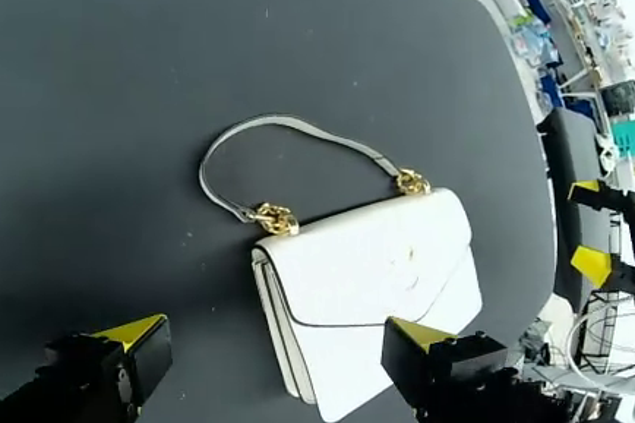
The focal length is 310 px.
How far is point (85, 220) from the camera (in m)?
0.187
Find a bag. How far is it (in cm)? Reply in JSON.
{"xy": [350, 270], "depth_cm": 19.8}
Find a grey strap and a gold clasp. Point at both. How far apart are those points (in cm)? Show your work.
Grey strap: pixel (245, 214), depth ≈ 22.2 cm
Gold clasp: pixel (274, 218), depth ≈ 22.0 cm
Gap across the image ≈ 2.1 cm
Depth gap = 22.2 - 22.0 = 0.2 cm
Distance = √(gap across the image² + depth gap²) = √(2.1² + 0.2²) = 2.1 cm
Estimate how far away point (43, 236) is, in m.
0.174
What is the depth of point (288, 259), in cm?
18.8
